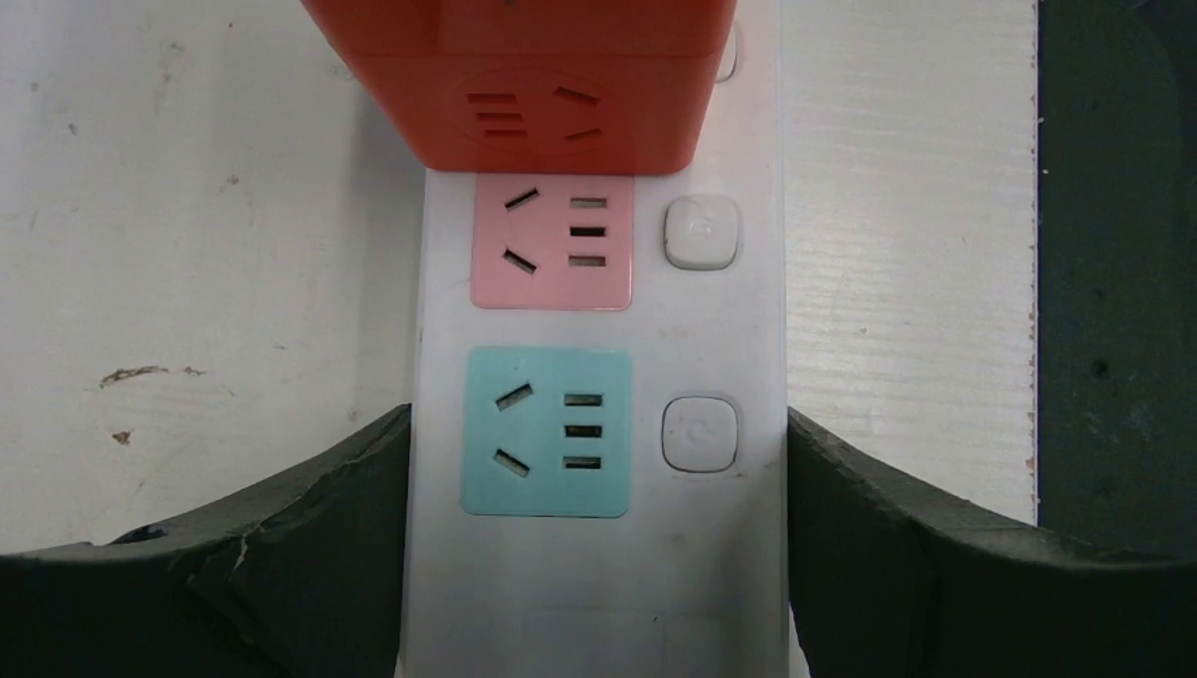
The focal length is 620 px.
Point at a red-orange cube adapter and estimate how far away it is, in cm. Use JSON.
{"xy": [521, 85], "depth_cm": 9.8}
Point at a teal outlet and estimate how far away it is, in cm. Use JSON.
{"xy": [546, 462], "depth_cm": 12.2}
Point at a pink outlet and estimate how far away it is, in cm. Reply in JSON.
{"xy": [551, 264], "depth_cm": 12.7}
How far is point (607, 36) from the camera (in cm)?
8.7
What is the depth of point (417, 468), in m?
0.122
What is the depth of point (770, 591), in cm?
11.9
